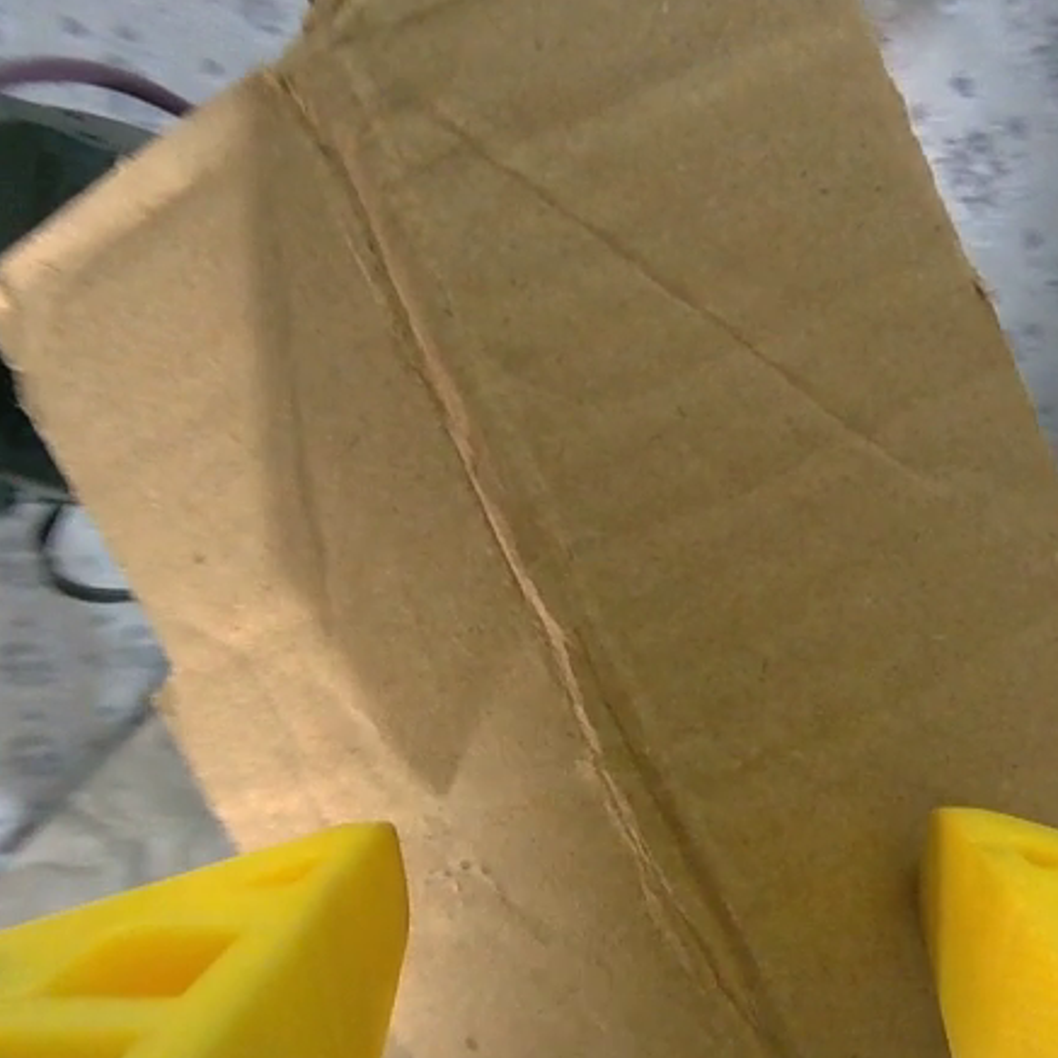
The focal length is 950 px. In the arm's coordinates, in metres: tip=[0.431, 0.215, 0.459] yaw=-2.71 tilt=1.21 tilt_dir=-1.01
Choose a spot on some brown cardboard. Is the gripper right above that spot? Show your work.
Brown cardboard: at (524, 393)
Where the gripper would land: (665, 862)
Offset right in the image ≈ 0.002 m
Offset up in the image ≈ 0.026 m
Image right, in the arm's axes = (cos(yaw), sin(yaw)) = (cos(-2.71), sin(-2.71)) = (-0.908, -0.418)
Image up, in the arm's axes = (-sin(yaw), cos(yaw)) = (0.418, -0.908)
Move = offset right × image right + offset up × image up = 0.002 × (-0.908, -0.418) + 0.026 × (0.418, -0.908) = (0.009, -0.024) m
New position = tip + move = (0.431, 0.215) + (0.009, -0.024) = (0.440, 0.191) m
Length of the move = √(0.009² + (-0.024)²) = 0.026 m
Lined up (within 0.02 m)? 0.026 ≥ 0.02, so no
